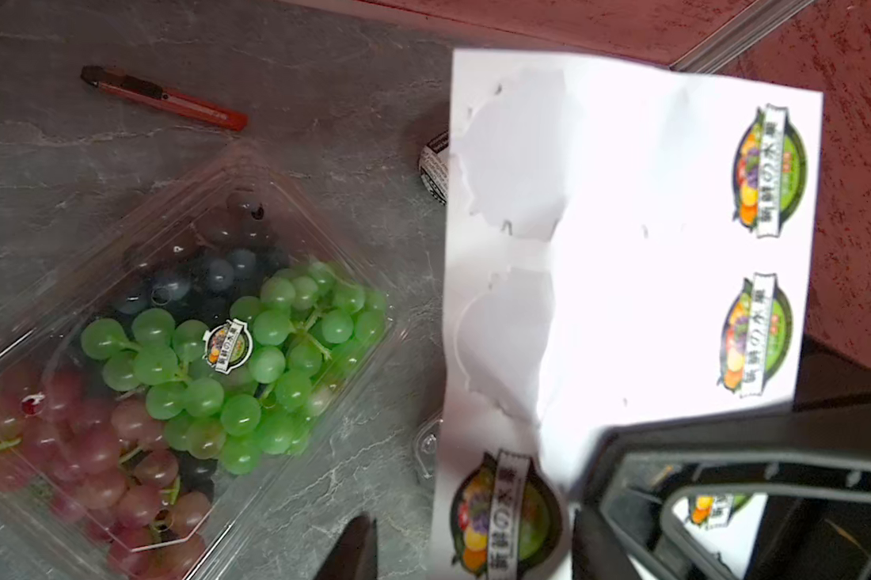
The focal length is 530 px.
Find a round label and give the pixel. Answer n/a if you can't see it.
(226, 343)
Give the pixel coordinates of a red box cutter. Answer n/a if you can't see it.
(164, 97)
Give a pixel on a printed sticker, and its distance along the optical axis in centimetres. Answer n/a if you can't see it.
(501, 516), 9.2 centimeters
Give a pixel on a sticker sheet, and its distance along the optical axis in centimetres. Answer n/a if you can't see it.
(624, 225), 8.6 centimeters
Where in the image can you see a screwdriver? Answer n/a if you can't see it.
n/a
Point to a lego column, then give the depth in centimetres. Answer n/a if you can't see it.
n/a
